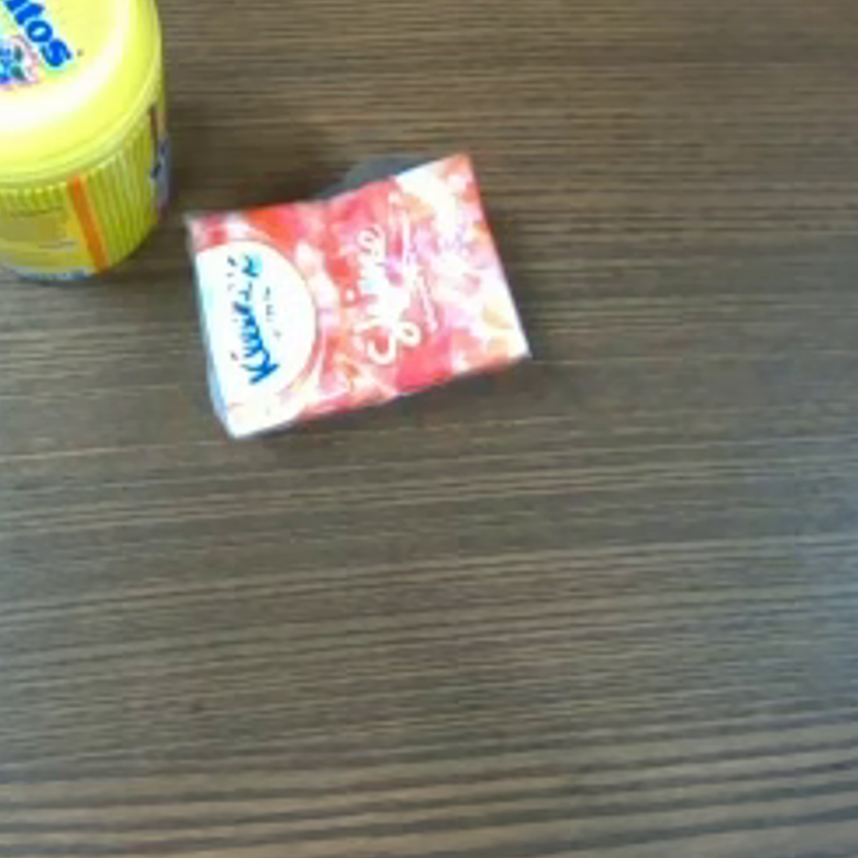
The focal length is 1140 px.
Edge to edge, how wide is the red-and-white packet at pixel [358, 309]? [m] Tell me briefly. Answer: The red-and-white packet at pixel [358, 309] is roughly 0.05 meters across.
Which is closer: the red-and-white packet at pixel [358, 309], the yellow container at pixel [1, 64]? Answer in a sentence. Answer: Between the red-and-white packet at pixel [358, 309] and the yellow container at pixel [1, 64], the one closer to the camera is the yellow container.
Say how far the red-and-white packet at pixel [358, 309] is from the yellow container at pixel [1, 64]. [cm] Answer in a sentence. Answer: The segment joining the red-and-white packet at pixel [358, 309] and the yellow container at pixel [1, 64] has a length of 10 centimeters.
